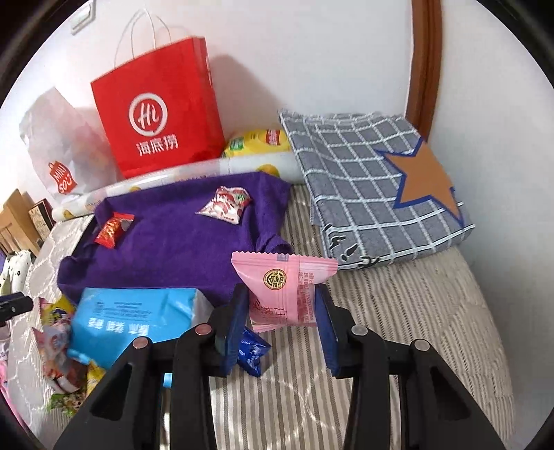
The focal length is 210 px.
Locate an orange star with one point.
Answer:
[425,176]

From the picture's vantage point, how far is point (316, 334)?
188 millimetres

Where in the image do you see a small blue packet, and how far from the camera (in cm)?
[253, 350], 15.2 cm

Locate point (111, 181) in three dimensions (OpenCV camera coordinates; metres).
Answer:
(-0.384, -0.121, 0.359)

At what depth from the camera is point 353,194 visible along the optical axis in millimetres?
268

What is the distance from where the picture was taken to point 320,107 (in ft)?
1.346

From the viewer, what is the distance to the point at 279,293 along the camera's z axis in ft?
0.358

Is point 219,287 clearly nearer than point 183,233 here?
Yes

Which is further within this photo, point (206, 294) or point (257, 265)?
point (206, 294)

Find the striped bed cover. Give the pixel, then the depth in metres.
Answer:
(398, 311), 0.197 metres

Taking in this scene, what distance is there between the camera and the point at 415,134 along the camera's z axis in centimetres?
31.7

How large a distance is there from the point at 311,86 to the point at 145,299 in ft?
1.546

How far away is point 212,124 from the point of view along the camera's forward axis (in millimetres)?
338

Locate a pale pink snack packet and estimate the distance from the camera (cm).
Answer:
(284,287), 10.8 cm

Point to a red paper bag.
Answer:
(159, 117)

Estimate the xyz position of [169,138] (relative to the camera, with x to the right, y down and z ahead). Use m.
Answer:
(-0.200, -0.173, 0.318)

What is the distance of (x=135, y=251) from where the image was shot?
260 millimetres

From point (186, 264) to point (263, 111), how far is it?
13.99 inches

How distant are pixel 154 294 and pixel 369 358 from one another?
0.168 meters

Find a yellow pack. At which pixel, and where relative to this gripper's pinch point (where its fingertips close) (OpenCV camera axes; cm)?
(256, 142), offset (-5.0, -21.7, 25.8)

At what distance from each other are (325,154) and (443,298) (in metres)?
0.264

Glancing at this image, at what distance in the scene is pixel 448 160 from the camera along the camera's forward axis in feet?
1.146

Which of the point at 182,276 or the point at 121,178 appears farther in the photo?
the point at 121,178
